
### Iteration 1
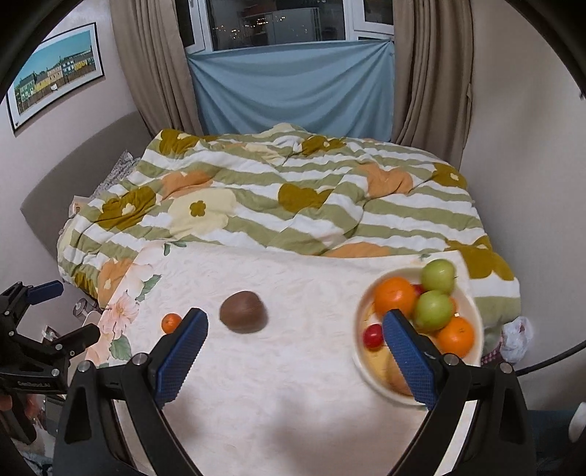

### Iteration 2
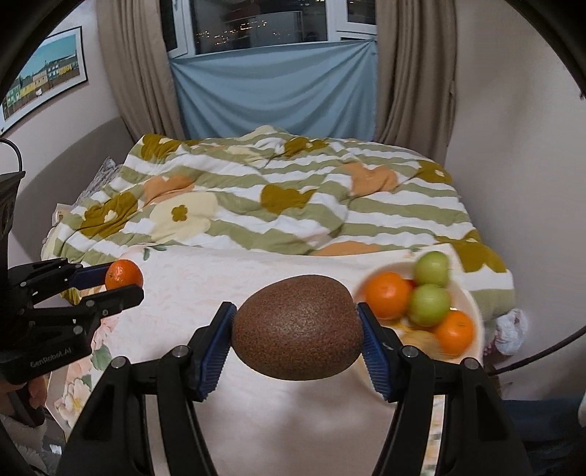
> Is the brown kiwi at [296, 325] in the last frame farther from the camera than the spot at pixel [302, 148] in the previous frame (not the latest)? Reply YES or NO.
NO
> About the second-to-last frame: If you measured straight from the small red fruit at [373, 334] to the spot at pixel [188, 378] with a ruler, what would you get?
253 mm
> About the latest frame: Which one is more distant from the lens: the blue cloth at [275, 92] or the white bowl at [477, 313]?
the blue cloth
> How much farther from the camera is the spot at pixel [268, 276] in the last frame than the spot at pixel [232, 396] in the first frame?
97 mm
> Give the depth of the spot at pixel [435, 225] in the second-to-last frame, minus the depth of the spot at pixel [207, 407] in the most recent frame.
425 mm
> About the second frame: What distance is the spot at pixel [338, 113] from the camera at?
1212 mm
